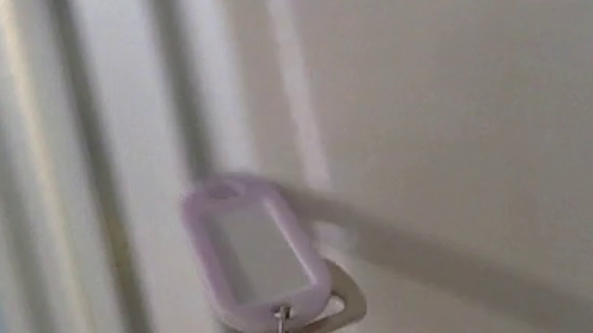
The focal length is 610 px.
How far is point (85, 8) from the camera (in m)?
0.149
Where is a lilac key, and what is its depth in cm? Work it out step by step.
Pixel: (265, 267)
Edges: (204, 270), (308, 235)
Span in pixels = √((308 - 204)² + (270 - 235)²) = 110 px
Physical span ≈ 2.4 cm
Depth = focal length · physical span / span in pixels = 610 · 2.4 / 110 = 13.3 cm
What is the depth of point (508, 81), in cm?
11.9
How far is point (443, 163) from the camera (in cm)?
12.5
